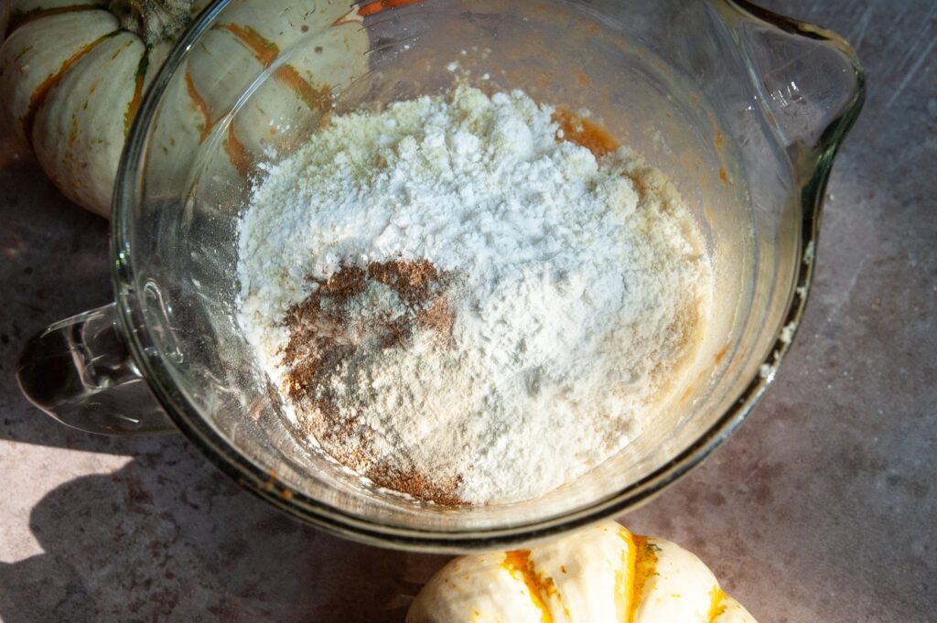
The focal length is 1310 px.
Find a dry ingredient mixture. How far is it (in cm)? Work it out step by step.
Position in the image: (470, 294)
Opposite edges: (238, 271), (706, 316)
Apparent size = sqrt((706 - 238)^2 + (316 - 271)^2) = 470 px
Actual size ≈ 14.5 cm
Distance = focal length * actual size / apparent size = 1310 * 14.5 / 470 = 40.4 cm
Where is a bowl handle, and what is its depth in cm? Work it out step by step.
Position in the image: (90, 378)
Opposite edges: (34, 337), (170, 432)
Apparent size = sqrt((170 - 34)^2 + (432 - 337)^2) = 166 px
Actual size ≈ 5.5 cm
Distance = focal length * actual size / apparent size = 1310 * 5.5 / 166 = 43.4 cm
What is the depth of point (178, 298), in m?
0.402
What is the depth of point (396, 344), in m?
0.398
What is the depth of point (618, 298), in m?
0.401
